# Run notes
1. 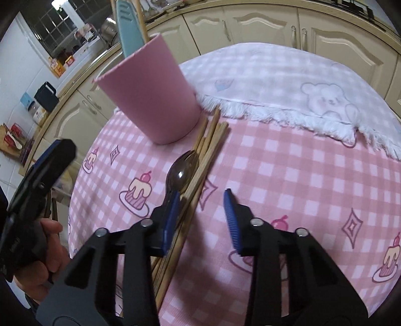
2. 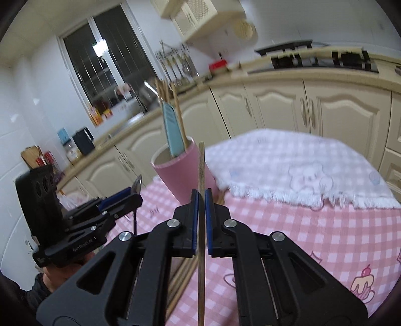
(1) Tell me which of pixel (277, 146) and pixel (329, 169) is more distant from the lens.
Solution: pixel (277, 146)
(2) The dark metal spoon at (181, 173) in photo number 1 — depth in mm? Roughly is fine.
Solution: 145 mm
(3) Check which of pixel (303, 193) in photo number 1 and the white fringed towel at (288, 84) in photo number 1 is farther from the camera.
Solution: the white fringed towel at (288, 84) in photo number 1
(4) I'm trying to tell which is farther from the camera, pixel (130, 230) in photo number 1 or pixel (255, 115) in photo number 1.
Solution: pixel (255, 115) in photo number 1
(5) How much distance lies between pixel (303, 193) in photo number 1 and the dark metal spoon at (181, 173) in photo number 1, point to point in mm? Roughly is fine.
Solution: 111 mm
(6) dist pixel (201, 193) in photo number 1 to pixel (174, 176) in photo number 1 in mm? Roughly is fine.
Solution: 30 mm
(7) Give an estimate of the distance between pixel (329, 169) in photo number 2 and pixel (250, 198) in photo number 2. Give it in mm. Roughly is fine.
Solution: 150 mm
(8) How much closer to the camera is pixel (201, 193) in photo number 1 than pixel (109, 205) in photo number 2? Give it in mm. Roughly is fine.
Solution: 38 mm
